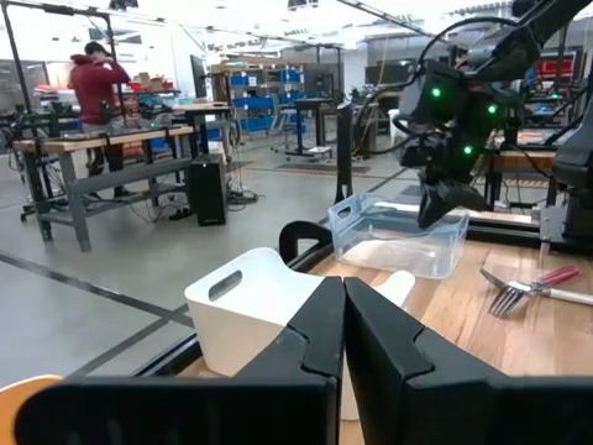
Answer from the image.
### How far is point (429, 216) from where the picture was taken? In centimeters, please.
Approximately 58.7 cm.

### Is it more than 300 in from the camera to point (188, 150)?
no

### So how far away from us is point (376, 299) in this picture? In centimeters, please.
Roughly 8.8 cm.

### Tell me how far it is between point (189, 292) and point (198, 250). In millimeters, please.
I'd say 2806 mm.

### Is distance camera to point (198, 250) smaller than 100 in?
no

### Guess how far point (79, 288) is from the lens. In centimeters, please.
258.6 cm, roughly.

